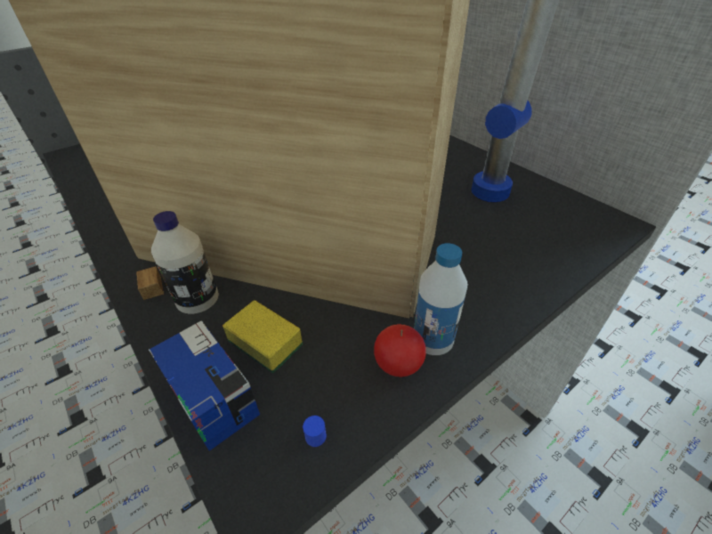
**Depth of the sponge at (263, 335) minus depth of the cap at (314, 431)?**
The depth of the sponge at (263, 335) exceeds that of the cap at (314, 431) by 0.090 m.

**Distance from the spot at (14, 268) to the sponge at (263, 335)?**
The sponge at (263, 335) and the spot at (14, 268) sit about 1.944 m from each other.

**The bottle at (440, 300) is how far from the box at (206, 384)?**
From the box at (206, 384) to the bottle at (440, 300) it is 0.293 m.

**What's the camera's distance to the bottle at (440, 300)?**
As far as I can tell, the bottle at (440, 300) is 0.502 m from the camera.

**From where the camera sits, does the spot at (258, 237) lie nearer than the box at (206, 384)? (Y/N)**
N

**I'd like the distance from the camera to the spot at (232, 273).**
From the viewpoint of this photo, the spot at (232, 273) is 0.689 m away.

